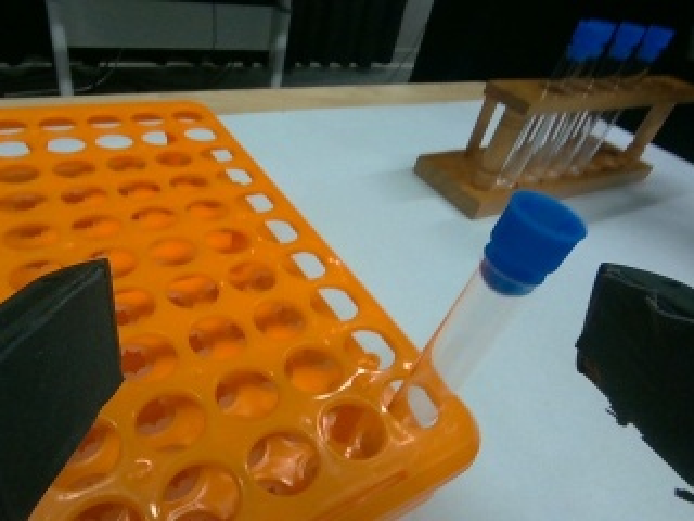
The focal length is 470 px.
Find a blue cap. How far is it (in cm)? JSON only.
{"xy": [538, 233], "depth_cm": 9.2}
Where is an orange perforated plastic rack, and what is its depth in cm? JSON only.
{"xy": [248, 430], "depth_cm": 12.7}
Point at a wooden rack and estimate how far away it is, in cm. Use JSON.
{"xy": [458, 172], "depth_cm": 34.8}
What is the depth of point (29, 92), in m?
1.710
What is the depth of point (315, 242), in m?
0.198
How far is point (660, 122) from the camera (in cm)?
41.1
